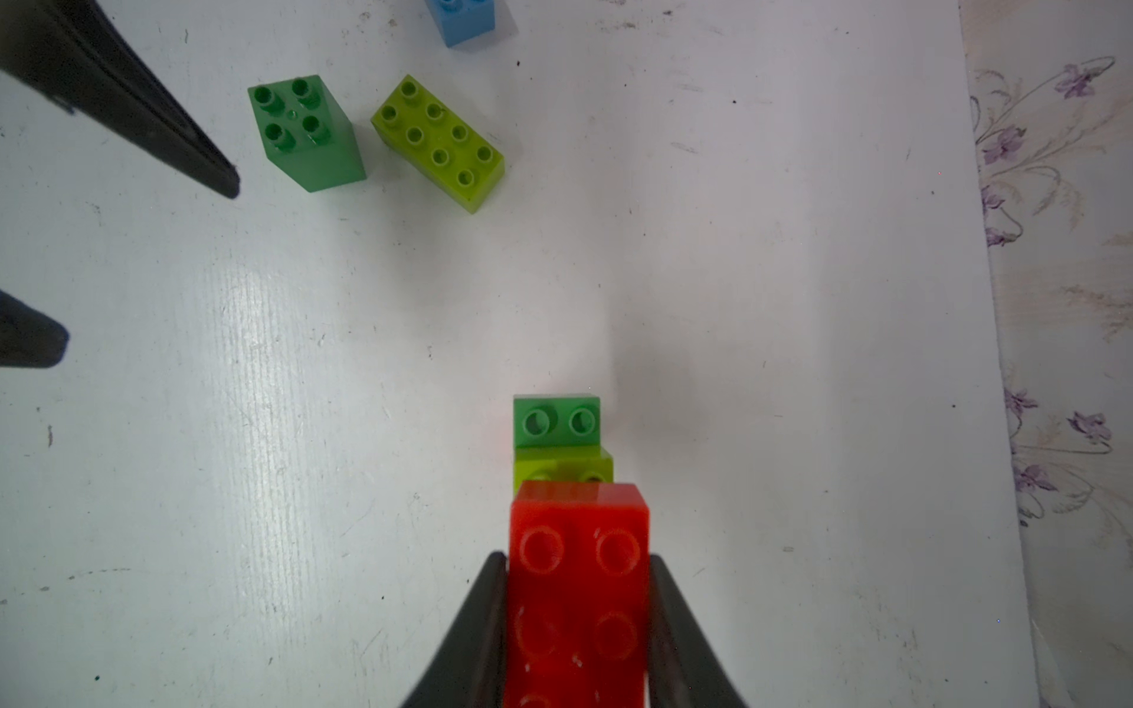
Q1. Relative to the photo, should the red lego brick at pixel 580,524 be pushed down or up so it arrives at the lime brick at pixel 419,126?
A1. up

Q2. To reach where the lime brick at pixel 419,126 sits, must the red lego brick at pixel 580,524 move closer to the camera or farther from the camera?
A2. farther

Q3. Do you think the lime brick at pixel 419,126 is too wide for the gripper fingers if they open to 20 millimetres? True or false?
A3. True

